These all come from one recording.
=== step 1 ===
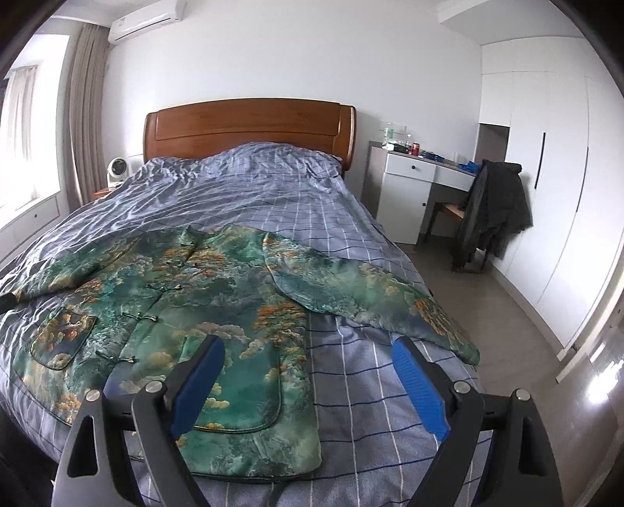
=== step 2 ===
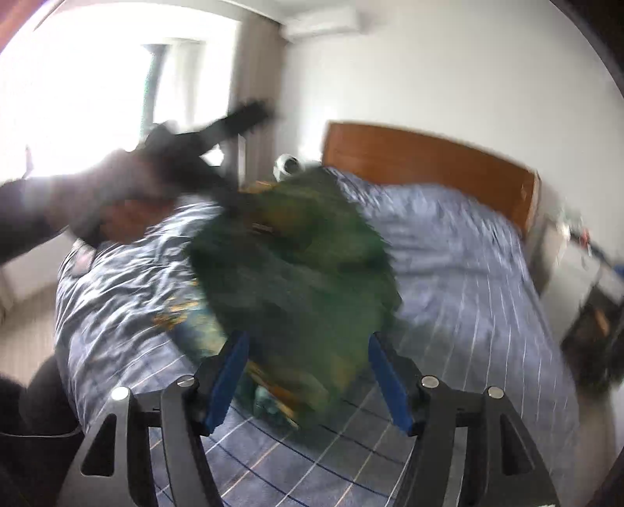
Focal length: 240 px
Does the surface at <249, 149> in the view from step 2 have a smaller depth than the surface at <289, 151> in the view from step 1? no
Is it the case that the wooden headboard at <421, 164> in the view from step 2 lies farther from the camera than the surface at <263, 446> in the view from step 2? yes
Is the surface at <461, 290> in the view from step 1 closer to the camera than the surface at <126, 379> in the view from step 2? no
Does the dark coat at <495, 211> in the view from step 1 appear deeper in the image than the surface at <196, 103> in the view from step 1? no
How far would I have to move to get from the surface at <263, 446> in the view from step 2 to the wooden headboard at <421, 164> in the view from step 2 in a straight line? 1.84 m
